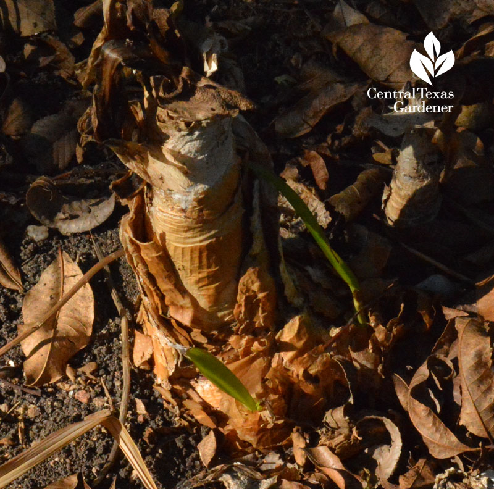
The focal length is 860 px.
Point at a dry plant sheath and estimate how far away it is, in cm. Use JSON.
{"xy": [414, 182], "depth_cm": 51.0}
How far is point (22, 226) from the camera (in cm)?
55.0
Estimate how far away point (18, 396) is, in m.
0.503
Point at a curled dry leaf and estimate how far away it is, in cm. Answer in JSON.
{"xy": [57, 327], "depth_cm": 51.4}
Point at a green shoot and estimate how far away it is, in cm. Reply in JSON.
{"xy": [313, 232], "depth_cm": 45.5}
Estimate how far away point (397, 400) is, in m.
0.489
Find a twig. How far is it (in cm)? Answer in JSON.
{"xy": [124, 365], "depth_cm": 50.4}
